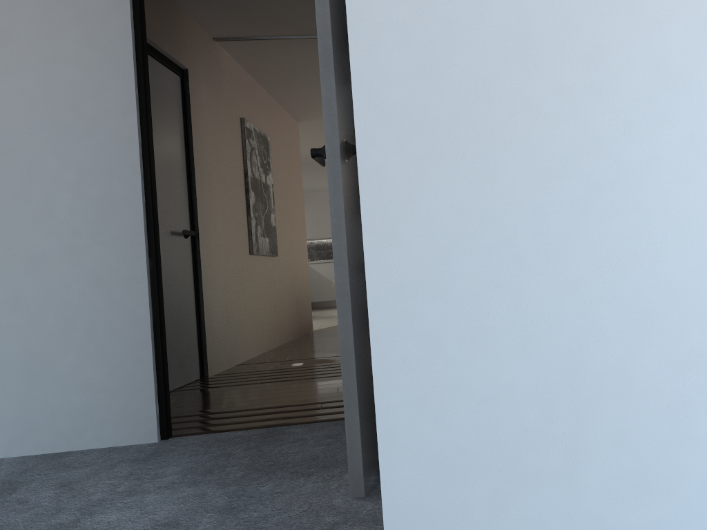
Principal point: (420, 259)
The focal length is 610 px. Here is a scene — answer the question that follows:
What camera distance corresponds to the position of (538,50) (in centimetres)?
105

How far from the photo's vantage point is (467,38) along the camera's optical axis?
3.47 feet

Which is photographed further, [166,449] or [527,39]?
[166,449]

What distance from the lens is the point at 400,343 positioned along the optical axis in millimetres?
1053

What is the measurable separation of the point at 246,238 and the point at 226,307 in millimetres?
778

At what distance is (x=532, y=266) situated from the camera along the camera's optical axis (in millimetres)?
1047

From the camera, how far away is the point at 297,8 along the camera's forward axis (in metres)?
4.24

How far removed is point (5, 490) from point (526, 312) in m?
1.87

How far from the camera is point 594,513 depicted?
103cm

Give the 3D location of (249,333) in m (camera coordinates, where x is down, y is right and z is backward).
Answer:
(0.61, -1.40, -4.96)

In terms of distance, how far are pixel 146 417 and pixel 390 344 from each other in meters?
1.78

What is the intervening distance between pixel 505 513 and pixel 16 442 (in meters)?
2.18

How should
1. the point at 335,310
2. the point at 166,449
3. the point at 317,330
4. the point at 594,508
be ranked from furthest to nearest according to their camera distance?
the point at 335,310 → the point at 317,330 → the point at 166,449 → the point at 594,508

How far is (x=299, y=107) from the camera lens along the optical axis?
21.8ft

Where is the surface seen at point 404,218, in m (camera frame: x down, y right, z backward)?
(-0.07, -0.03, -1.06)

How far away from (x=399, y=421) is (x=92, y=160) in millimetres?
1990

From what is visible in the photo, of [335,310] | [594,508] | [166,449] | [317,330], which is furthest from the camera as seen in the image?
[335,310]

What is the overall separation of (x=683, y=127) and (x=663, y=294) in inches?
11.4

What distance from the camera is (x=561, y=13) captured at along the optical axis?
105 centimetres

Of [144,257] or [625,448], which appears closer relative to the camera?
[625,448]

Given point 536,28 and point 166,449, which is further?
point 166,449

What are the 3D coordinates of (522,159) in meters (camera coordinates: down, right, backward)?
(-0.17, 0.18, -1.05)

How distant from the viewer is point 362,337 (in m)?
1.80
